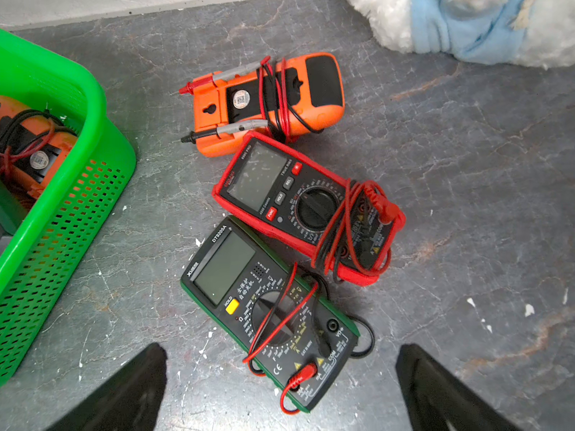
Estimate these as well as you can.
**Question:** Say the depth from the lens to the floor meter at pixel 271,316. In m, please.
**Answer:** 0.211 m

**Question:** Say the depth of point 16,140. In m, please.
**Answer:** 0.277 m

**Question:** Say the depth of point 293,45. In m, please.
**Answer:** 0.318 m

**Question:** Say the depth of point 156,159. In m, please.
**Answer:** 0.311 m

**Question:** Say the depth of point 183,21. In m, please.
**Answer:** 0.355 m

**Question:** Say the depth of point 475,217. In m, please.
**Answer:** 0.242 m

